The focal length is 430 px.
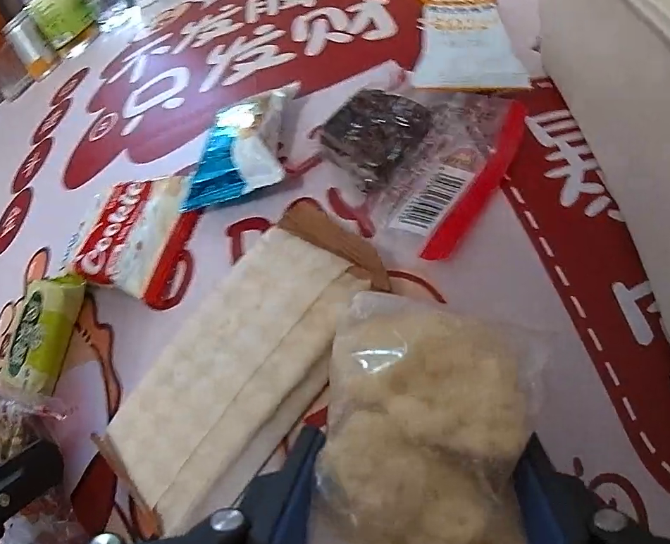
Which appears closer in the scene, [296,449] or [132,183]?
[296,449]

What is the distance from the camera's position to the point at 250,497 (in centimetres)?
8.6

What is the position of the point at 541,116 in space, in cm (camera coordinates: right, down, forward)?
(9.4, -7.7, 17.8)

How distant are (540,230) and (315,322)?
89mm

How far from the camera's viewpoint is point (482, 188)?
0.523 ft

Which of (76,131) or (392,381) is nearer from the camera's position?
(392,381)

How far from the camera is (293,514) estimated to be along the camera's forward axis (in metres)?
0.083

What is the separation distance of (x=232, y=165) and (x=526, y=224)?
0.408 feet

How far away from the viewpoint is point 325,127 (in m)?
0.182

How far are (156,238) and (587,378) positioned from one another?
0.596 ft

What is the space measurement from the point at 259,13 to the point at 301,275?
283 millimetres

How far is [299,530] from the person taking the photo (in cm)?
8.5

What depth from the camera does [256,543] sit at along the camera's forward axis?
0.234 ft

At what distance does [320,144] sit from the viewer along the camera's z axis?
0.186 metres

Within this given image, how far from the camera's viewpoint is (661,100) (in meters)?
0.089

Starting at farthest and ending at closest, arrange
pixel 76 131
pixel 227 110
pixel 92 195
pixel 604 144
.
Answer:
pixel 76 131
pixel 92 195
pixel 227 110
pixel 604 144

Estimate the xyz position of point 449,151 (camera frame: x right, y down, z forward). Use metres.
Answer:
(0.046, -0.051, 0.170)

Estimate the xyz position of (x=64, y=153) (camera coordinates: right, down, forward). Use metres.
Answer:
(-0.224, -0.101, 0.293)

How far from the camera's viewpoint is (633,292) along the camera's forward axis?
126mm

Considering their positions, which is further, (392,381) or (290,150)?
(290,150)

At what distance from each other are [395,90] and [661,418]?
17.3cm

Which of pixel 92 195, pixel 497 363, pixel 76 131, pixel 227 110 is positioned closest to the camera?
pixel 497 363

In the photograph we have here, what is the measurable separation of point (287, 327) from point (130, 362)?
0.082m
